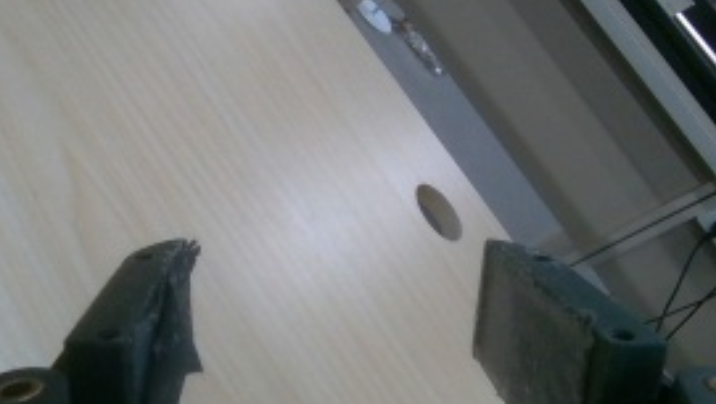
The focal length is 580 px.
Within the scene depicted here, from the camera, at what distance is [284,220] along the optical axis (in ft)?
1.02

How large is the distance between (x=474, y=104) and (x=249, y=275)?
5.518 feet

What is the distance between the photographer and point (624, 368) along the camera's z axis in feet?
0.24

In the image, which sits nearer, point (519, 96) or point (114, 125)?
point (114, 125)

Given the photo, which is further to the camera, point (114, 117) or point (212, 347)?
point (114, 117)

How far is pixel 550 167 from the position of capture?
5.886ft

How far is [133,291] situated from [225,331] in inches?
6.76

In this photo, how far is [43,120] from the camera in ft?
0.76

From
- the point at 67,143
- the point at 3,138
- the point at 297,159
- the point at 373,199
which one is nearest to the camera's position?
the point at 3,138

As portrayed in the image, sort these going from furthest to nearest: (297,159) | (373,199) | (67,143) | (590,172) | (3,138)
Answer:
(590,172), (373,199), (297,159), (67,143), (3,138)

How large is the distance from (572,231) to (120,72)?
5.565ft

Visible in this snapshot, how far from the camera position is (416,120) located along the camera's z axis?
1.685ft

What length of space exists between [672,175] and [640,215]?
0.429 ft

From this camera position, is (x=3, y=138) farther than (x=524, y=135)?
No

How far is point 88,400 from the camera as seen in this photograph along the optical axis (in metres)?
0.07

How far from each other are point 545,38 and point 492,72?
169 millimetres

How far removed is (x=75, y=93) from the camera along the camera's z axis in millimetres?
252

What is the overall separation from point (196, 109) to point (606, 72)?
62.05 inches

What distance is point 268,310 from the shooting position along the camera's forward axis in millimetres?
267

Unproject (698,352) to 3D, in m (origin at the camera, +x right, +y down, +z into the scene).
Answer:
(0.912, 0.411, 1.653)

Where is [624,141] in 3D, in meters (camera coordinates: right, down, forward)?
(0.716, -0.161, 1.684)

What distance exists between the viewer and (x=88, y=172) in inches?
9.18

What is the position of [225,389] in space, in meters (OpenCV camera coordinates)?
(-0.054, 0.077, 0.226)
